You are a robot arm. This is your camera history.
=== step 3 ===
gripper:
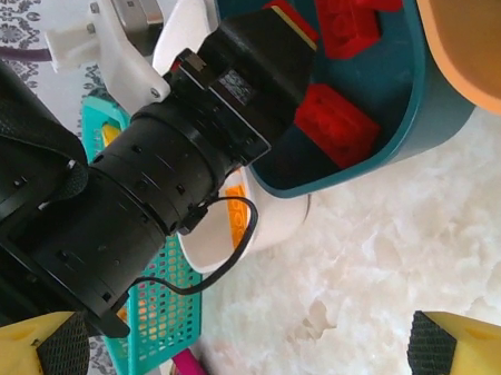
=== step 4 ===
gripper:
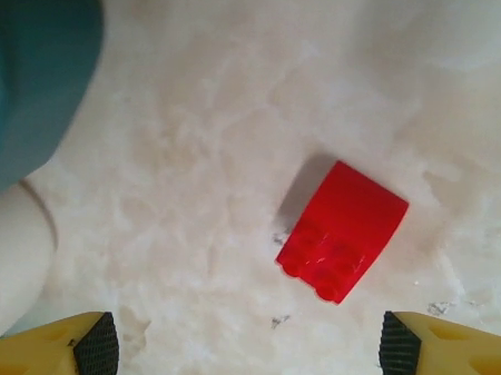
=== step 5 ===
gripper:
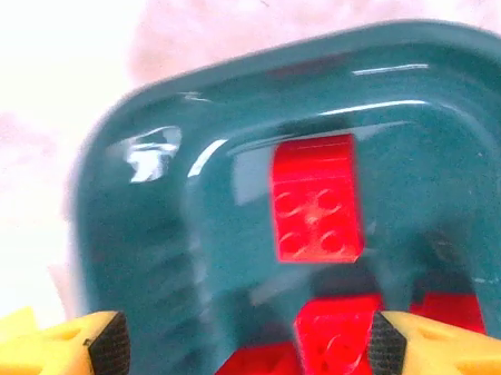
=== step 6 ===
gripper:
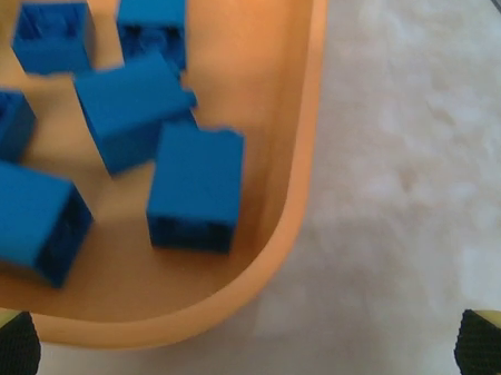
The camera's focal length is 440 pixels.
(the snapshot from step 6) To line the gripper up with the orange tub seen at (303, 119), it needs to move 1.6 centimetres to the right.
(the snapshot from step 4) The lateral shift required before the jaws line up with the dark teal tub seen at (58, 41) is 7.4 centimetres to the left.
